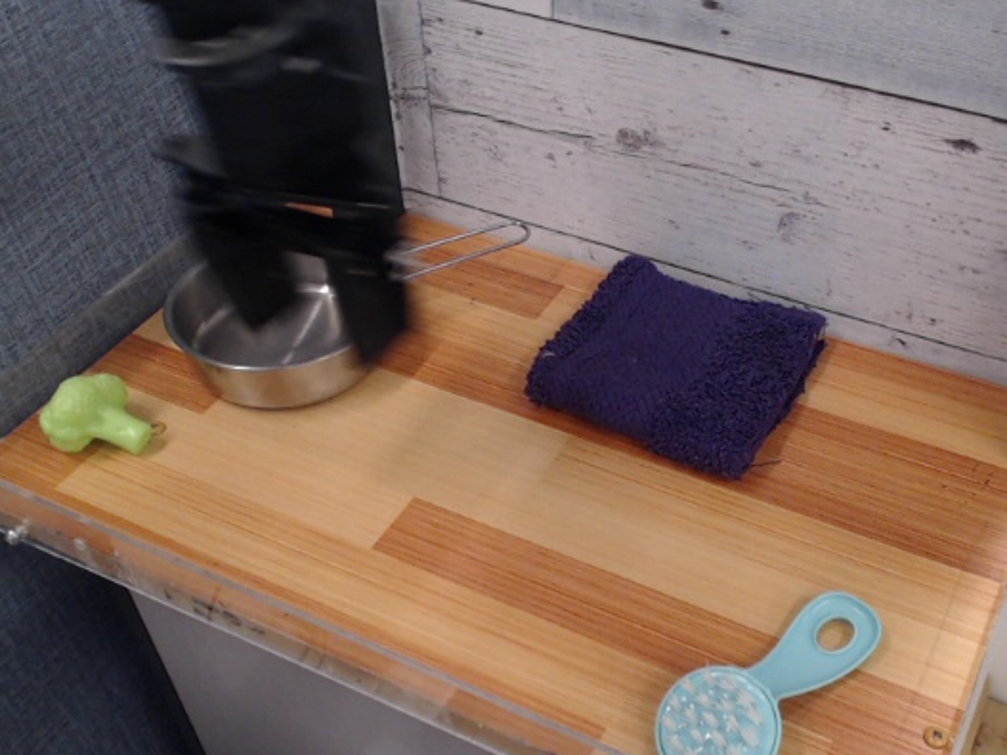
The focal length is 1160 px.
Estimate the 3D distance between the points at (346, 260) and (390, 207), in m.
0.02
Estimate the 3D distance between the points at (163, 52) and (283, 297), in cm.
10.9
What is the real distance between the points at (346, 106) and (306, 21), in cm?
3.0
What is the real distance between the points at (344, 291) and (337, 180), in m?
0.03
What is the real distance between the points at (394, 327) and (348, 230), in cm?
4.4
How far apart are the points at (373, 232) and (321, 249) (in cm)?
2.6
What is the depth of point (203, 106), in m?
0.35
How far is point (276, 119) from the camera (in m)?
0.35
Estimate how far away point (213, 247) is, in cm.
39.5
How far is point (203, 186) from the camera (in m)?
0.39
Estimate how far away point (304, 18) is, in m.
0.35
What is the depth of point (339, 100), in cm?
36.9
